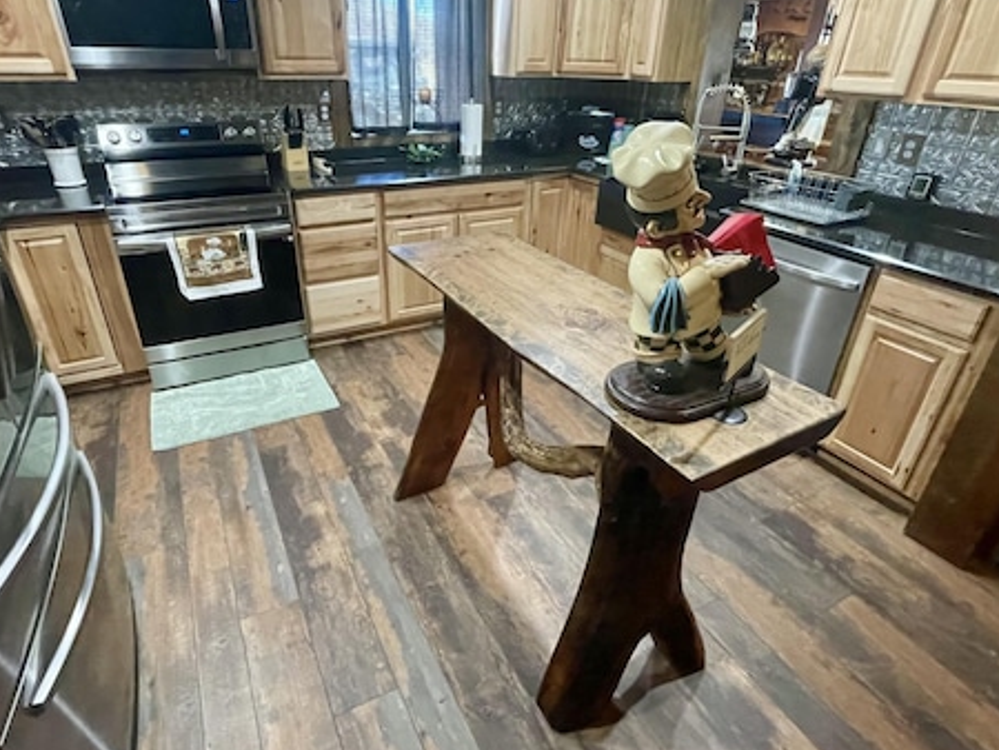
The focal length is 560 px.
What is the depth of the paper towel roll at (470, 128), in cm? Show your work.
Opposite edges: (472, 101), (470, 161)
True size: about 37.8 cm
Size in the image = sqrt((472 - 470)^2 + (161 - 101)^2) = 60 px
Distance from the camera = focal length * true size / size in the image = 560 * 37.8 / 60 = 352.8 cm
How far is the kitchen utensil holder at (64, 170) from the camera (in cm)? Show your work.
Opposite edges: (60, 147), (70, 189)
True size: about 19.8 cm
Size in the image = sqrt((70 - 60)^2 + (189 - 147)^2) = 43 px
Distance from the camera = focal length * true size / size in the image = 560 * 19.8 / 43 = 257.9 cm
